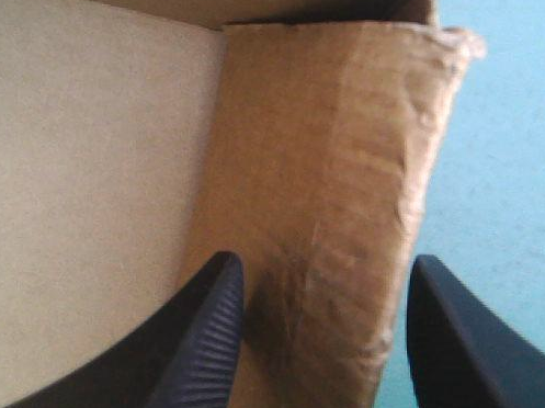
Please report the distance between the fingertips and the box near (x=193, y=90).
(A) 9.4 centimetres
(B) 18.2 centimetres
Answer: A
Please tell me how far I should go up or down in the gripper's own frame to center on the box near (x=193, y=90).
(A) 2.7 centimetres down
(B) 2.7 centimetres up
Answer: B
